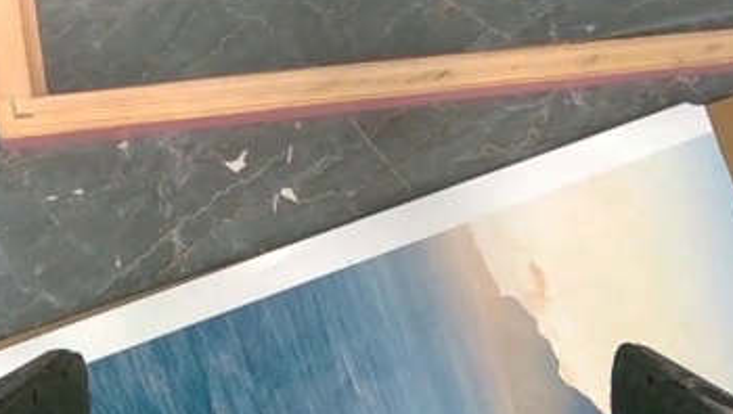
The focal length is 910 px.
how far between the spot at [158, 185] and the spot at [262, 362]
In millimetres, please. Looks like 84 mm.
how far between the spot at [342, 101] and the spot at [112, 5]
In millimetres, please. Looks like 103 mm.
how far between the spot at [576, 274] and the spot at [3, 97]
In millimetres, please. Looks like 250 mm.
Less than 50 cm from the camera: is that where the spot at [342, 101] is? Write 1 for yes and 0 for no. 1
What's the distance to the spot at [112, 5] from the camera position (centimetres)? The spot at [112, 5] sits about 37.8 cm away.
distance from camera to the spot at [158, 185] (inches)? It's about 14.5 in away.
